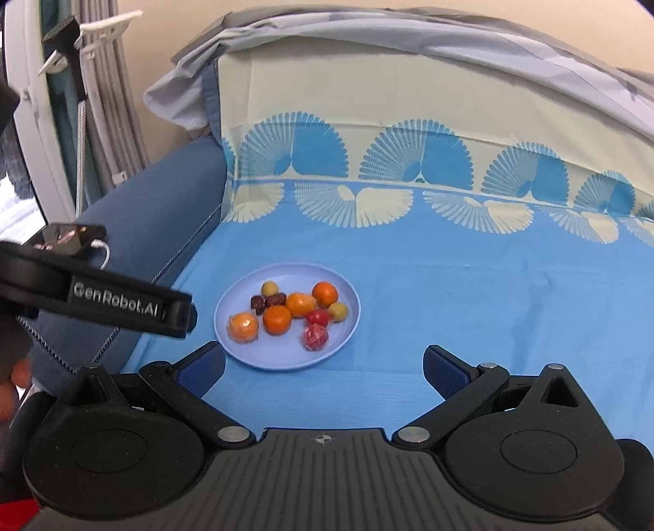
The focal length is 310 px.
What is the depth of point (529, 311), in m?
0.38
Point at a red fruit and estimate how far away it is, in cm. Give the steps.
Location: (314, 336)
Opposite edges: (308, 349), (320, 325)
Apparent size = sqrt((320 - 308)**2 + (349 - 325)**2) = 27 px
Physical size ~ 3.4 cm
Depth = focal length * physical size / apparent size = 310 * 3.4 / 27 = 39.0 cm
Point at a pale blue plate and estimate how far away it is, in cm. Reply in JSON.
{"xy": [269, 353], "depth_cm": 37.1}
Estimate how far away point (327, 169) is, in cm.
68.8
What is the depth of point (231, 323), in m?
0.38
